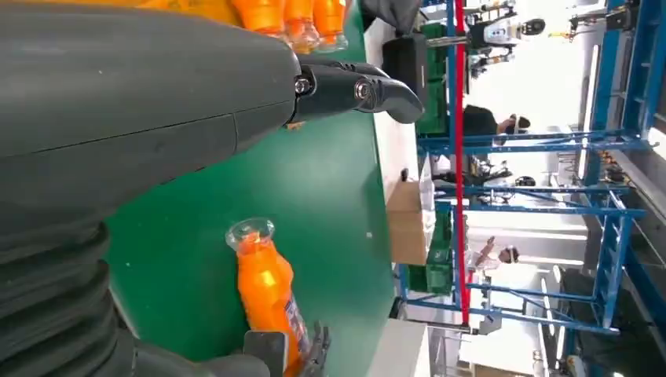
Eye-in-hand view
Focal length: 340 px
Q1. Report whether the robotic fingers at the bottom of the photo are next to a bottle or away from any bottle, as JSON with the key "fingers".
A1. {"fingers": "next to a bottle"}

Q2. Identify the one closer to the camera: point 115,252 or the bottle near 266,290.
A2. point 115,252

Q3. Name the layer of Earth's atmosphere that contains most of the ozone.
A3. The stratosphere

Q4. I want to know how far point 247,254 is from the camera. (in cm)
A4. ~40.9 cm

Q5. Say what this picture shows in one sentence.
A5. A dark robot arm reaches over a green work surface with orange bottles on it, in a bright indoor space with blue metal frames and people in the background.

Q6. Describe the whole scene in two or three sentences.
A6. The view is turned on its side and shows a green work surface with several orange bottles and a dark grey robot arm above it. A dark robotic hand is beside one of the bottles. Beyond the surface are blue metal frames, a red bar, green bins and a few people in a brightly lit room.

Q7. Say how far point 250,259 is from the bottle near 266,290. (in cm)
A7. ~4.3 cm

